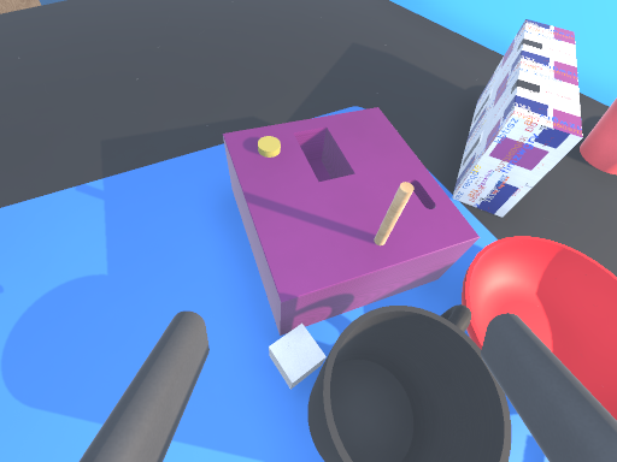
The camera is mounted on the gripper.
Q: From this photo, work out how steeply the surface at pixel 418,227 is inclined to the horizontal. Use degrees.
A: 0°.
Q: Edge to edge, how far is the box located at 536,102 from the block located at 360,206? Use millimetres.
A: 70 millimeters.
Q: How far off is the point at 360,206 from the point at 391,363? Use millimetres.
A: 115 millimeters.
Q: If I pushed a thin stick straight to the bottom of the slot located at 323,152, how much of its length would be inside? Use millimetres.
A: 40 millimeters.
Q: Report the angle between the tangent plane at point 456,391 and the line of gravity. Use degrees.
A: 1°.
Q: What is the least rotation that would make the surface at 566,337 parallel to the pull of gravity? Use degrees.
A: 89°.
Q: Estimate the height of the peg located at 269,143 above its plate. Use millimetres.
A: 6 millimeters.
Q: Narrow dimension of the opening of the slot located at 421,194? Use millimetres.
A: 10 millimeters.
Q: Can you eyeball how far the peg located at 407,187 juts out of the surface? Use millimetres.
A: 55 millimeters.
